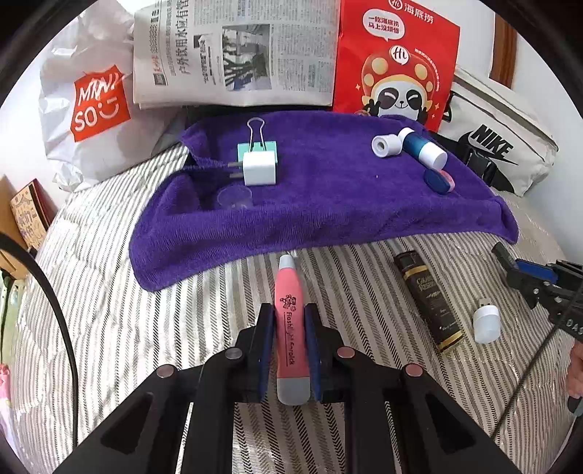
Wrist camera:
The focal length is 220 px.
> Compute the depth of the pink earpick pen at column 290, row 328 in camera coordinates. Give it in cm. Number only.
11.1
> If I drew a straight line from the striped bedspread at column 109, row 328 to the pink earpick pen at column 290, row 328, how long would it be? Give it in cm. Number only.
12.7
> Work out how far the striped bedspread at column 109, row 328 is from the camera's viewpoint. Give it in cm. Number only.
11.3
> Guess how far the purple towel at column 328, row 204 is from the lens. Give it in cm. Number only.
13.7
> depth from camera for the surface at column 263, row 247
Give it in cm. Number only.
15.1
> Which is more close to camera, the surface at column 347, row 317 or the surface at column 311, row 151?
surface at column 347, row 317
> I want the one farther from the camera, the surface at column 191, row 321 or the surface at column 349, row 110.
surface at column 349, row 110
